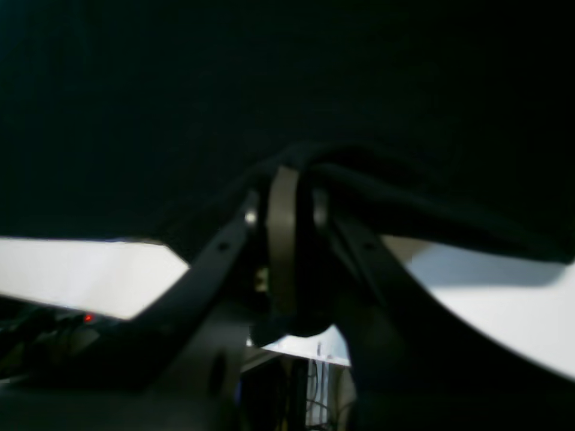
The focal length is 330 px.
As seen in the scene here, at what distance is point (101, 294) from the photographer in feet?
0.911

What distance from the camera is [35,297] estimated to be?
1.004 feet

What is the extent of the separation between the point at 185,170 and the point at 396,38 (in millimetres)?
175

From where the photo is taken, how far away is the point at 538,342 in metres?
0.159

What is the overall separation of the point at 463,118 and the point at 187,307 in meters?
0.185

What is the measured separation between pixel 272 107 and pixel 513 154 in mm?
153

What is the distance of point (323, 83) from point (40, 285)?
0.306 meters

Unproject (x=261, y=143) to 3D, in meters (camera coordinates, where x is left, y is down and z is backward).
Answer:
(0.018, -0.051, -0.234)

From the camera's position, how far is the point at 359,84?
0.212 meters

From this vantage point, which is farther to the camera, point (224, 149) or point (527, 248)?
point (224, 149)

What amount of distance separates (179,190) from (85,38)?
0.646 ft

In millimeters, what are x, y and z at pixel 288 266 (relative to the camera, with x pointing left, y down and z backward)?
(-1, 15, -96)

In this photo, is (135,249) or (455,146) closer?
(455,146)

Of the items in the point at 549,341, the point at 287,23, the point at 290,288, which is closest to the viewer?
the point at 290,288

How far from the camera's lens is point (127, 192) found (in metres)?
0.279

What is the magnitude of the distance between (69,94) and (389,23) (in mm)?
298

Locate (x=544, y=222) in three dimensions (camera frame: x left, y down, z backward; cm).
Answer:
(-13.2, 0.3, -16.3)

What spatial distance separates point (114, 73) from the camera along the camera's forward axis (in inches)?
11.82

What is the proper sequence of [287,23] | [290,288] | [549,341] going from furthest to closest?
[287,23] > [549,341] > [290,288]

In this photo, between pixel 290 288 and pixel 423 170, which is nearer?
pixel 290 288

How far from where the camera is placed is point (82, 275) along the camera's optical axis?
0.290m

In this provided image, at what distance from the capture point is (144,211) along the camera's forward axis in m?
0.270

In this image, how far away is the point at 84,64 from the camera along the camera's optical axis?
31.7 centimetres
